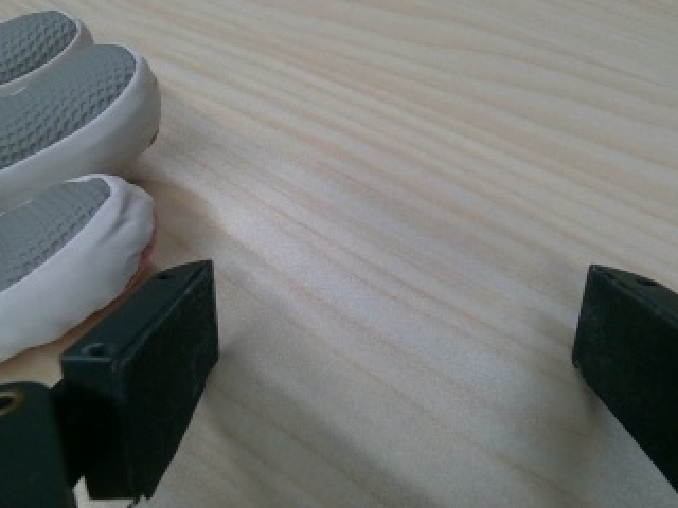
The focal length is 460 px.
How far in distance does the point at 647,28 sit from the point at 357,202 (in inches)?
4.88

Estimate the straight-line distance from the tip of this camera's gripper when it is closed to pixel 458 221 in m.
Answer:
0.025

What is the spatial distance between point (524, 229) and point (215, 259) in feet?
0.258

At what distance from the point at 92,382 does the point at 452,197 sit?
0.094 meters

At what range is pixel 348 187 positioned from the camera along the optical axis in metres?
0.125

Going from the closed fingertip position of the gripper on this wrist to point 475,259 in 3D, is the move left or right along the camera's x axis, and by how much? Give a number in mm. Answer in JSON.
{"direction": "right", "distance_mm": 22}

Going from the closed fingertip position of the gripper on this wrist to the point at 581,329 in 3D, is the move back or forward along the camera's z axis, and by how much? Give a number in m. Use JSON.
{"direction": "back", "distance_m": 0.026}

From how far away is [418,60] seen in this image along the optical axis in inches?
5.88

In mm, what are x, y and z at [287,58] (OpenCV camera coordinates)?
(-17, -64, 151)

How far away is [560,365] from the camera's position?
100mm

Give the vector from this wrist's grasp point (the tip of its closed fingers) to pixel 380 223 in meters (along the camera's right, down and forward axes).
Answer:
(-0.001, -0.014, 0.007)

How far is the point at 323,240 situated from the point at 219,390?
4.3 cm

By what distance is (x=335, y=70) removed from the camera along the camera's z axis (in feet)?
0.484

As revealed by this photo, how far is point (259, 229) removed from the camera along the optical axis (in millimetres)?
119

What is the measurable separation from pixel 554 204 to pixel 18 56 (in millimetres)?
139

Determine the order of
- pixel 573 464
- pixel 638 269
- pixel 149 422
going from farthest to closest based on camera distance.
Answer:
pixel 638 269 > pixel 573 464 > pixel 149 422

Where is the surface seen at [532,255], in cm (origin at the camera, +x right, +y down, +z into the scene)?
(4.8, 0.0, 11.3)

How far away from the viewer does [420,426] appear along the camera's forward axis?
9.5 cm

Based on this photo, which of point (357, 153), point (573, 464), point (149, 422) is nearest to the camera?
point (149, 422)

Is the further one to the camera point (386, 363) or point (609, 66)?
point (609, 66)

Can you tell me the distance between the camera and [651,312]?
0.224 feet

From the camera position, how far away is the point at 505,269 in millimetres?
111

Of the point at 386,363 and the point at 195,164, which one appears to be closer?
the point at 386,363

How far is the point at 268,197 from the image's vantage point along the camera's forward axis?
0.407ft

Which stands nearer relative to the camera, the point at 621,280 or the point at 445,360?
the point at 621,280

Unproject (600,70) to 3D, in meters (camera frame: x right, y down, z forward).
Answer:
(0.084, -0.059, 0.145)

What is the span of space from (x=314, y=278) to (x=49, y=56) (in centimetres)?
8.4
